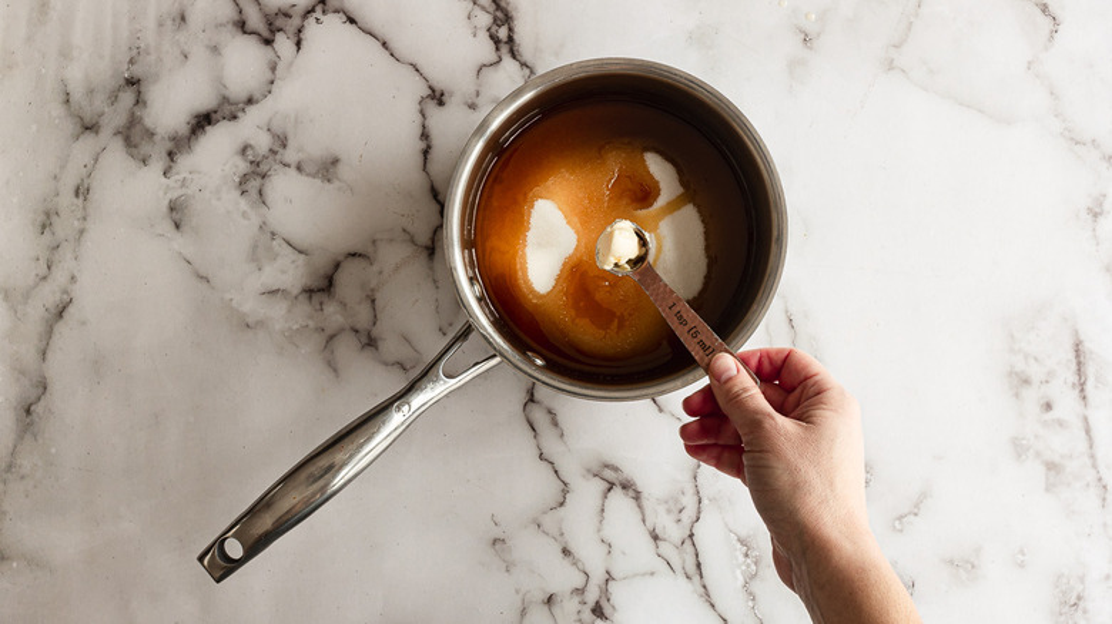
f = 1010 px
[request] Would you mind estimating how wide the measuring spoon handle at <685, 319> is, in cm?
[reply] 1.5 centimeters
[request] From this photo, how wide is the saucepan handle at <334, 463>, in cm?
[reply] Approximately 2.3 centimeters.
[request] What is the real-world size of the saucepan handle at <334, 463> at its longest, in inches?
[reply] around 7.3 inches
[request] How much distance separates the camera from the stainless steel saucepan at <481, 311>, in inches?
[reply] It's about 20.8 inches away.
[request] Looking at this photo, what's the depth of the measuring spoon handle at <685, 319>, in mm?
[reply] I'd say 507 millimeters.
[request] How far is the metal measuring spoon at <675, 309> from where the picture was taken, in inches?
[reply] Looks like 20.1 inches.
